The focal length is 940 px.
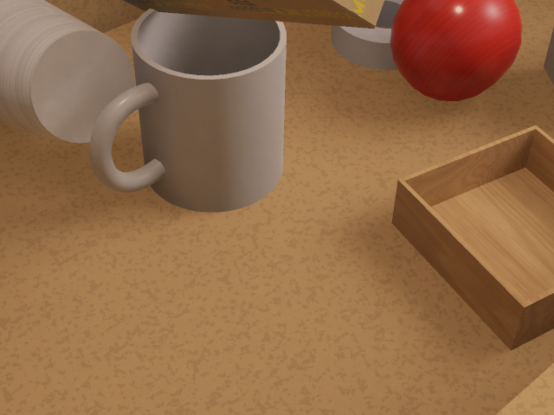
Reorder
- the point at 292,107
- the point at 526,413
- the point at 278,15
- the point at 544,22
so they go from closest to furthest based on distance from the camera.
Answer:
1. the point at 526,413
2. the point at 278,15
3. the point at 292,107
4. the point at 544,22

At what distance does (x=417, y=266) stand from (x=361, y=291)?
0.107ft

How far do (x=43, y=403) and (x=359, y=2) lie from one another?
0.206m

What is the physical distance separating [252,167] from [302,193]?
0.037 meters

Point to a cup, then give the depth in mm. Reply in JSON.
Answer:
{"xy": [31, 67], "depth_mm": 418}

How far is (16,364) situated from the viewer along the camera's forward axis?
402mm

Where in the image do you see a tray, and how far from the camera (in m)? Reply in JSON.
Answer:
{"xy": [526, 233], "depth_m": 0.460}

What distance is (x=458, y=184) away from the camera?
1.552 feet

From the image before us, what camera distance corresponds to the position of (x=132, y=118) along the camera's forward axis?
525 mm

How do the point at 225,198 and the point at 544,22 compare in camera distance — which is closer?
the point at 225,198

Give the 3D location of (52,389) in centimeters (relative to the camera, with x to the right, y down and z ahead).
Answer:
(-9.3, 7.6, 39.3)

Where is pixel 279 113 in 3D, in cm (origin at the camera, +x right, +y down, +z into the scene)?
(0.1, -4.6, 45.6)

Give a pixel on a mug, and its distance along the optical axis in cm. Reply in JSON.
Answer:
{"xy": [201, 117], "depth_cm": 42.9}

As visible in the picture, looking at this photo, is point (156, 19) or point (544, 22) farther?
point (544, 22)

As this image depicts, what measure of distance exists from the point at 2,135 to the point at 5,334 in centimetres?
13.9

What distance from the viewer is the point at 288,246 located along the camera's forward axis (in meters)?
0.455

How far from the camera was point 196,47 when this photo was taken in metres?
0.485

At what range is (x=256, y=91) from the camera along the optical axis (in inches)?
16.89

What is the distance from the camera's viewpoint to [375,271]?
1.458 ft

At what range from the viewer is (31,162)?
49.6 cm
